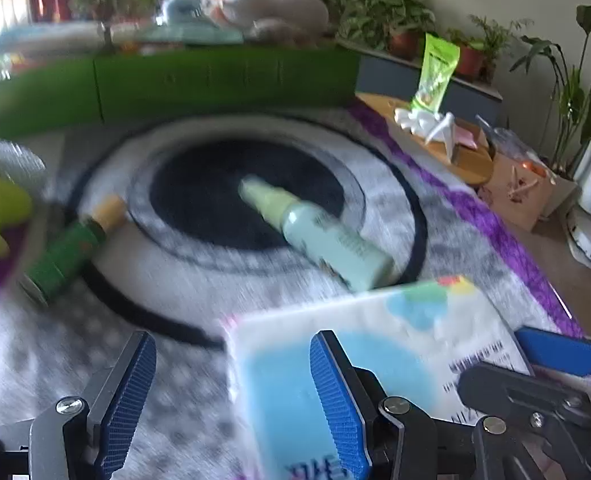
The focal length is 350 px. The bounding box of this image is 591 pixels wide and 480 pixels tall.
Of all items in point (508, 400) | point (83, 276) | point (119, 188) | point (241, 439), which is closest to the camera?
point (508, 400)

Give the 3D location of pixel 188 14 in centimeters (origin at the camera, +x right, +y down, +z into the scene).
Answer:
(-11.1, -26.3, 33.1)

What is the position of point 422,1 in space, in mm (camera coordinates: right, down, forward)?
(624, -1061, 1245)

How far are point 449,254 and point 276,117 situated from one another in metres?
0.210

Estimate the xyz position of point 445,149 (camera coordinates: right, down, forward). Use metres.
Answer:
(0.293, -0.171, 0.618)

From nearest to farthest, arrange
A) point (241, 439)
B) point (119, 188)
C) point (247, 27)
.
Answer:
1. point (241, 439)
2. point (119, 188)
3. point (247, 27)

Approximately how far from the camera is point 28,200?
0.166m

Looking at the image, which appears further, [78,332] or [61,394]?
[78,332]

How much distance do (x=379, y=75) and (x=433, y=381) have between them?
4.644 feet

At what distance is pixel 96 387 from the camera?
2.89 inches

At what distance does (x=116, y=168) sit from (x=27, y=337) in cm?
15.1

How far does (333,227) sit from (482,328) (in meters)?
0.094

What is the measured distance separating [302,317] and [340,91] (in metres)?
0.298

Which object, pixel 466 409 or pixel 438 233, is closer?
pixel 466 409

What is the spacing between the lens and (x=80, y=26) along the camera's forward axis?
291 millimetres

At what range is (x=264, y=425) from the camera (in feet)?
0.352

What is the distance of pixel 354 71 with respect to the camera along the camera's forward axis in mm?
350

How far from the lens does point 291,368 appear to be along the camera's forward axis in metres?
0.124

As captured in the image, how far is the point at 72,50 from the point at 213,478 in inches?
15.64

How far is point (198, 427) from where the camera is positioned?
11.9 centimetres

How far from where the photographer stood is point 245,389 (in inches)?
4.57

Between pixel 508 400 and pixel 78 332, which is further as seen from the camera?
pixel 78 332

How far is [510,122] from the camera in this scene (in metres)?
1.317
